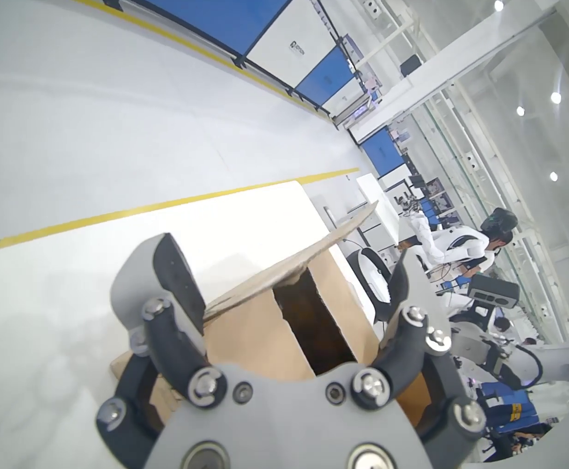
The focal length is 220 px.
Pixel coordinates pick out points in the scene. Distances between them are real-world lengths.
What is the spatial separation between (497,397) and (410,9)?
7.392 m

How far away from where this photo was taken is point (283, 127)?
2.849 m

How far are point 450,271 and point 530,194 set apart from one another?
5.214m

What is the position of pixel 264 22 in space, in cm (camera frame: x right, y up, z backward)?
(-21.9, 226.1, -226.4)

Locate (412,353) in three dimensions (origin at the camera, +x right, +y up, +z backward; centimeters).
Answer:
(4.1, -3.9, -6.8)

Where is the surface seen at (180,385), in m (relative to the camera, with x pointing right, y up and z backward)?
(-0.029, -0.043, -0.060)

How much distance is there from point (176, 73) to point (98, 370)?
2.100 metres

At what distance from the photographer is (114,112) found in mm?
1117

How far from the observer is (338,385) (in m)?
0.060

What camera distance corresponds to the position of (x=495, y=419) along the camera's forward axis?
2368 millimetres

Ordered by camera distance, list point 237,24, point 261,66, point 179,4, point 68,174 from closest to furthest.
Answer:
point 68,174 < point 179,4 < point 237,24 < point 261,66

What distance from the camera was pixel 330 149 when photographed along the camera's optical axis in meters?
4.030

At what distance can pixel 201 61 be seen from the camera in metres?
2.040

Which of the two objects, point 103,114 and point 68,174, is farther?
point 103,114

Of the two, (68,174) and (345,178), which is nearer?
(68,174)

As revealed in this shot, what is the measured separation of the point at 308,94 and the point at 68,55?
3.790 m

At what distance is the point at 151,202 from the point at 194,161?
46.8cm

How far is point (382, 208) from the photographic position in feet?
6.109

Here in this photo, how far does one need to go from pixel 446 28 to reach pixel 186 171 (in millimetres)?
6307

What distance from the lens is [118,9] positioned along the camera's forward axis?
1471 mm

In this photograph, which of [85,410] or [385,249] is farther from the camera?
[385,249]

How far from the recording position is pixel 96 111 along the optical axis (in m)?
1.041

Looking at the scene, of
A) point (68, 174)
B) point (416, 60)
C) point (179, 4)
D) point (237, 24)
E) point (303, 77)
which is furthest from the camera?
point (416, 60)
